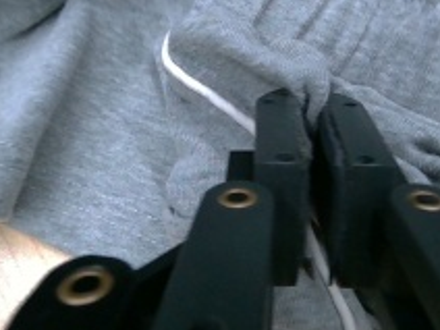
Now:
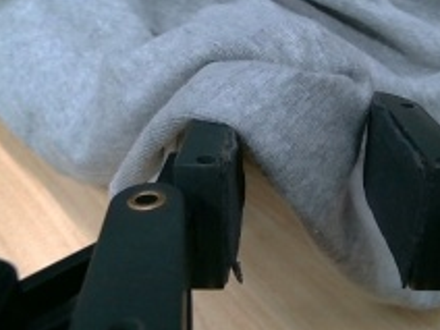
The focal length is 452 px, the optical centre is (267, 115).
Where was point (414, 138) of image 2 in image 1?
on the gripper
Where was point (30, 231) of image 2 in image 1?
out of view
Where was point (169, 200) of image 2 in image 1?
on the gripper
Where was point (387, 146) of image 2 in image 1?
on the gripper
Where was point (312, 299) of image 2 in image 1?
out of view
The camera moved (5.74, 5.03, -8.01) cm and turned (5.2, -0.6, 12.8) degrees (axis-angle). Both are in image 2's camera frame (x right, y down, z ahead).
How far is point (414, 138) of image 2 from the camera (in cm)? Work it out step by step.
In image 1: it moves with the camera, so can't triangulate
Depth: about 8.4 cm
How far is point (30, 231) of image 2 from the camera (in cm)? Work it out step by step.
In image 1: out of view, so can't triangulate
Depth: about 19.4 cm
